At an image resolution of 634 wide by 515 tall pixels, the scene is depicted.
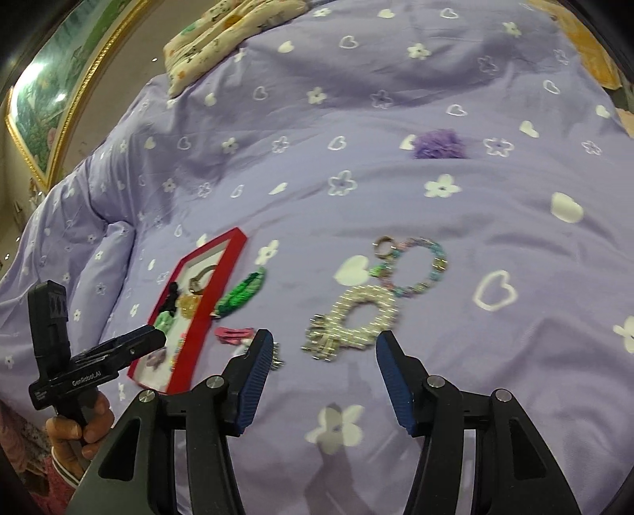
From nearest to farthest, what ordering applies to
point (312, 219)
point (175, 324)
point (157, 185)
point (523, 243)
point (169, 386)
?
point (523, 243) < point (169, 386) < point (312, 219) < point (175, 324) < point (157, 185)

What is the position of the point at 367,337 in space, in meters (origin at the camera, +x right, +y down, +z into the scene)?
(0.036, 0.052, 0.184)

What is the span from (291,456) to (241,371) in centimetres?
11.2

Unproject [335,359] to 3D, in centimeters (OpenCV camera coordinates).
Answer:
(1.0, 7.3, 19.1)

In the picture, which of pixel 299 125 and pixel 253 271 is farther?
pixel 299 125

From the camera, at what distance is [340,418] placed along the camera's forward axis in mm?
149

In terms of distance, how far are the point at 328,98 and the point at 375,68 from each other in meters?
0.12

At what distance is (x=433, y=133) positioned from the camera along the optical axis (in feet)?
0.90

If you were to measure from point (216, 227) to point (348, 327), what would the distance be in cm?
42.7

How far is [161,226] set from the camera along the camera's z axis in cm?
65.8

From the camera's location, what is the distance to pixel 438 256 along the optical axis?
204mm

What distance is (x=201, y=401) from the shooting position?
0.06m

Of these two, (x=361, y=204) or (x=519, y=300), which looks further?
(x=361, y=204)

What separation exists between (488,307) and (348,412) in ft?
0.42

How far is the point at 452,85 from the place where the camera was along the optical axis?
31.5 centimetres

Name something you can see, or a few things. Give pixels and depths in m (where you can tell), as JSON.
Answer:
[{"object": "pink clip", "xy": [234, 335], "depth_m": 0.261}, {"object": "pearl bracelet", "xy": [356, 321]}, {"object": "green braided bracelet", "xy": [241, 295]}, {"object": "purple scrunchie", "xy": [438, 144], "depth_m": 0.261}, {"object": "red-rimmed tray", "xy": [222, 277], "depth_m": 0.342}, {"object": "folded patterned cloth", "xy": [222, 35]}]

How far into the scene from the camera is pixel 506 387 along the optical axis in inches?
4.21

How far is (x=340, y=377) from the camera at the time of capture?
0.18 metres
